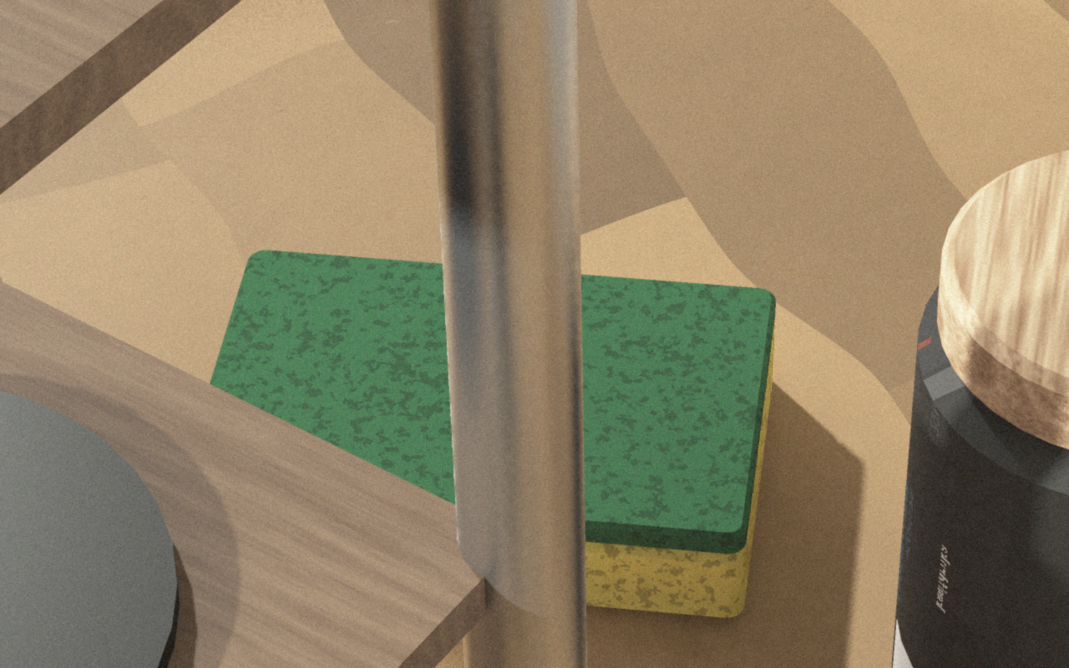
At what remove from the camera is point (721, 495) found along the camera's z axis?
63.4 centimetres

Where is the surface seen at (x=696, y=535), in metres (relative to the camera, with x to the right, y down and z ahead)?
(0.031, 0.039, 0.628)

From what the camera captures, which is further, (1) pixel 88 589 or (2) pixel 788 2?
(2) pixel 788 2

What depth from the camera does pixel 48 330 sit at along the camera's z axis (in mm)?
501

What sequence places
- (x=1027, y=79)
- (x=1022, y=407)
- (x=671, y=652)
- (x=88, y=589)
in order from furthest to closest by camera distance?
1. (x=1027, y=79)
2. (x=671, y=652)
3. (x=1022, y=407)
4. (x=88, y=589)

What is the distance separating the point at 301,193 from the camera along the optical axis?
29.28 inches

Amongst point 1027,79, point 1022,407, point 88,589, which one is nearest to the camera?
point 88,589

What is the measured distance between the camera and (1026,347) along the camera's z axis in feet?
1.67

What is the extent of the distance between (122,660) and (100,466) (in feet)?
0.13

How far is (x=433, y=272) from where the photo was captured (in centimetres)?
68.4

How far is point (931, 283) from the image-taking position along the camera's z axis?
0.72 metres

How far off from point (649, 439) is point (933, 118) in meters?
0.15

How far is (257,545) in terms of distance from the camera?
467 millimetres

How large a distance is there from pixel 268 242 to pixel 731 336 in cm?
12.1

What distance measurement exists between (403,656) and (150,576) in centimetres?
3.8

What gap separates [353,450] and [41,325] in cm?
15.1

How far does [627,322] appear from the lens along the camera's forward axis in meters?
0.67

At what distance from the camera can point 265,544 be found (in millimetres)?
467

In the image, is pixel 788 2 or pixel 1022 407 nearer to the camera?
pixel 1022 407

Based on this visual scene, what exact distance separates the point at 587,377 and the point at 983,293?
156 millimetres

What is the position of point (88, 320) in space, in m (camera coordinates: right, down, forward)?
(-0.098, -0.003, 0.714)

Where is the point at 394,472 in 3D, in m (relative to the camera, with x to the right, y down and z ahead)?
(-0.028, 0.027, 0.641)
